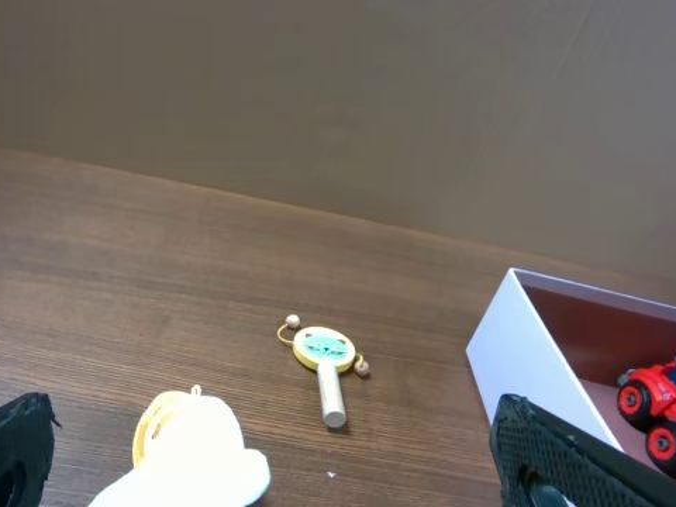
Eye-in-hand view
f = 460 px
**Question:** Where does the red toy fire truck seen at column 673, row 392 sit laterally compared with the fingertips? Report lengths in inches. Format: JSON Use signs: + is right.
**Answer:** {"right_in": 11.6}

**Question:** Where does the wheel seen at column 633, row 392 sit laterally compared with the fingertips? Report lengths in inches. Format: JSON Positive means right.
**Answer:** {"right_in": 11.3}

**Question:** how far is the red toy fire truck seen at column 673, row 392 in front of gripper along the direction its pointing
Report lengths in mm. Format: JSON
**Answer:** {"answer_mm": 186}

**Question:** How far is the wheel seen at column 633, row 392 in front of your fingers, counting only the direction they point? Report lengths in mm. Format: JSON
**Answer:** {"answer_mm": 209}

